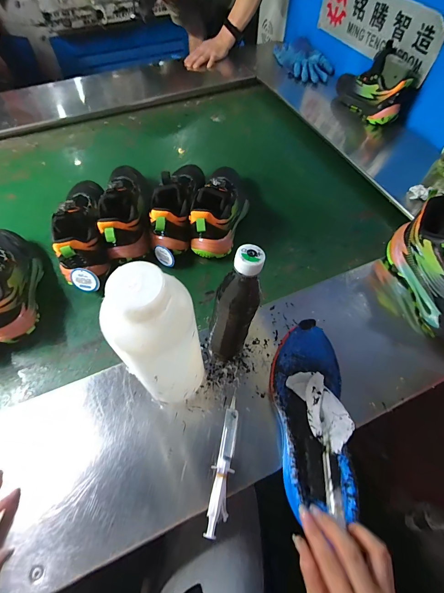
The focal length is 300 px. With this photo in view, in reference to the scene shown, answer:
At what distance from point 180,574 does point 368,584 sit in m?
0.316

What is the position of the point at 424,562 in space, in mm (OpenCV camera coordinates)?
(621, 816, 915)

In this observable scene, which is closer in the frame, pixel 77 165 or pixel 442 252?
pixel 442 252

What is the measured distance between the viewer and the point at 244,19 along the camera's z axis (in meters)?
0.993

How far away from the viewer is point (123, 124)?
2.900 ft

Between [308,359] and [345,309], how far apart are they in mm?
132

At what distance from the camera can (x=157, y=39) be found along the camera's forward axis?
1.301 metres

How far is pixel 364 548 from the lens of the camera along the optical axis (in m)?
0.289

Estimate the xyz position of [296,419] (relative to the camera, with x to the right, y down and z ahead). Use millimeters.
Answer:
(103, 170, 414)

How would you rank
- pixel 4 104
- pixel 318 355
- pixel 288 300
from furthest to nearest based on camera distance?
pixel 4 104, pixel 288 300, pixel 318 355

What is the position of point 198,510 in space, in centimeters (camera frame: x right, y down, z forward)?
(-2.9, 27.3, 38.1)

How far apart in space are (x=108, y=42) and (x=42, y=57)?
0.936 feet

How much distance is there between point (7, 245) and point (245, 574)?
69.4cm

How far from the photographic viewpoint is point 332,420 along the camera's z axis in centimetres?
39.8

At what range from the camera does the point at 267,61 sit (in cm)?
124.5

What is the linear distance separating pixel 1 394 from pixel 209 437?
0.345 m

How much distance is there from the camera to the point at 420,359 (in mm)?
528

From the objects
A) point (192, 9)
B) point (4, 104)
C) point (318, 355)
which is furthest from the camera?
point (192, 9)

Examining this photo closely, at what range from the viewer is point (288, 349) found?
0.471 meters

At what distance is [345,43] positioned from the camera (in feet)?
3.007

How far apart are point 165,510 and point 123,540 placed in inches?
2.24

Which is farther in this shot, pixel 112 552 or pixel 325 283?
pixel 325 283

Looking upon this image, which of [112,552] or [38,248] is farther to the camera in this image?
[38,248]
